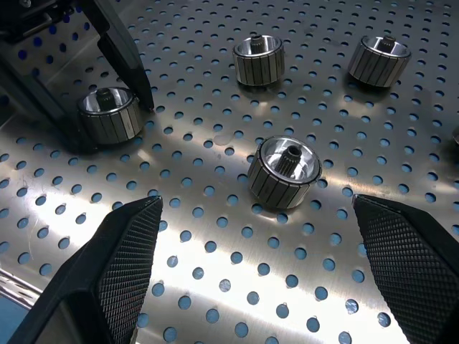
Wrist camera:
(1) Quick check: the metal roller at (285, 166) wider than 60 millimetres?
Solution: no
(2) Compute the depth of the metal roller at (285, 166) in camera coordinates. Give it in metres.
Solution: 0.156 metres
